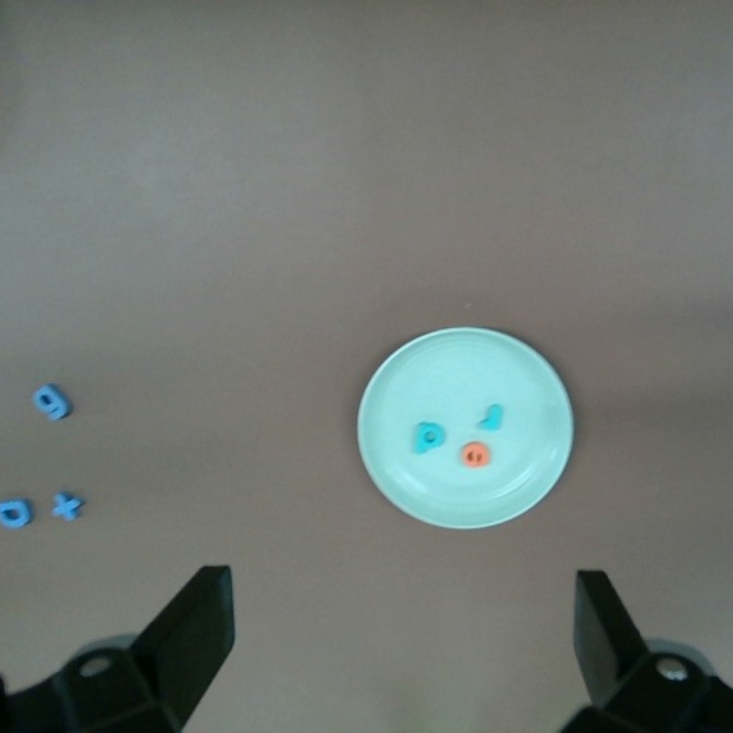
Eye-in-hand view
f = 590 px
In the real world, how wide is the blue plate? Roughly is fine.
20 cm
